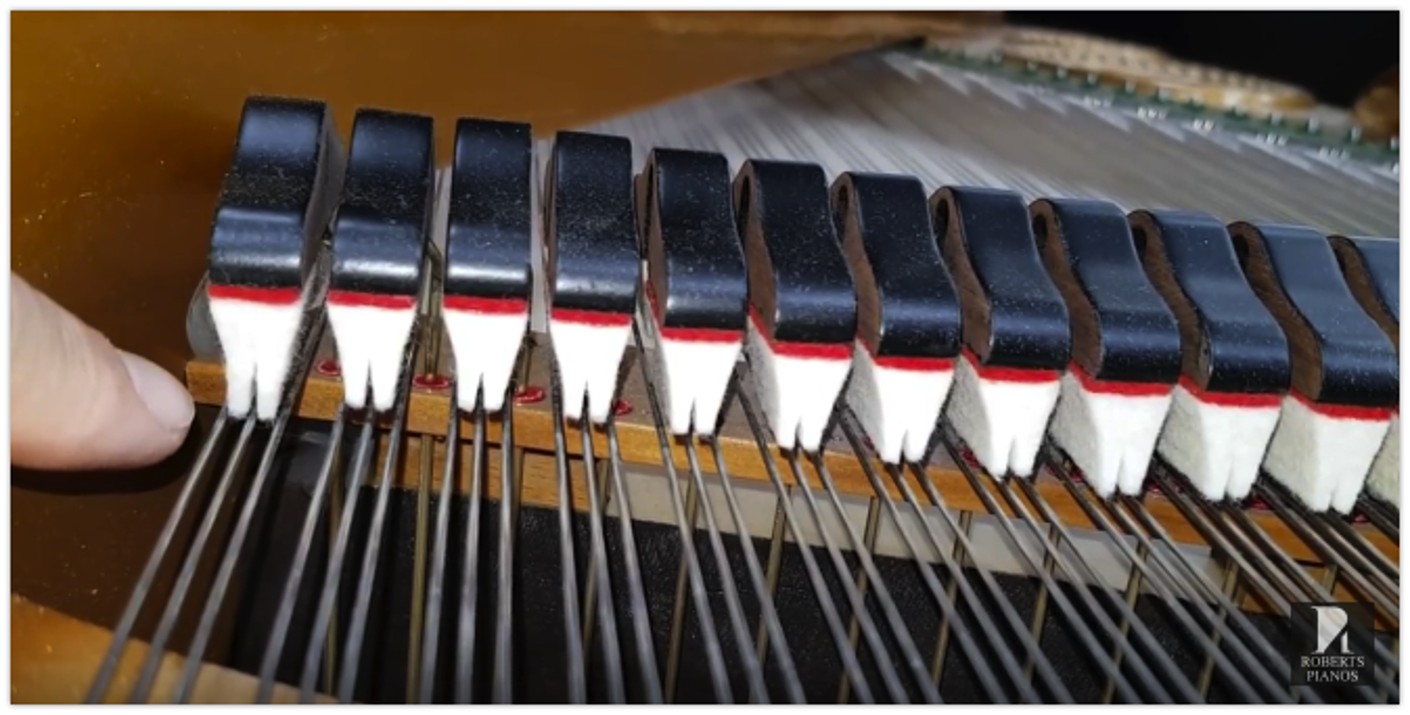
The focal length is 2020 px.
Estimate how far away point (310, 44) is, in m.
0.330
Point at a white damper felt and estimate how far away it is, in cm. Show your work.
Position in the image: (1323, 454)
Edge pixels: (1268, 446), (1371, 463)
Apparent span = sqrt((1371 - 1268)**2 + (463 - 446)**2) = 104 px
Physical span ~ 1.4 cm
Depth = focal length * physical span / apparent span = 2020 * 1.4 / 104 = 27.2 cm
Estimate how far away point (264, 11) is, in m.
0.318
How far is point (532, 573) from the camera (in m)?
0.345
